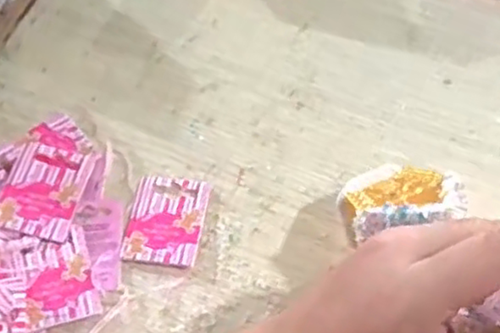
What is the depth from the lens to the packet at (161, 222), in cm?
41.6
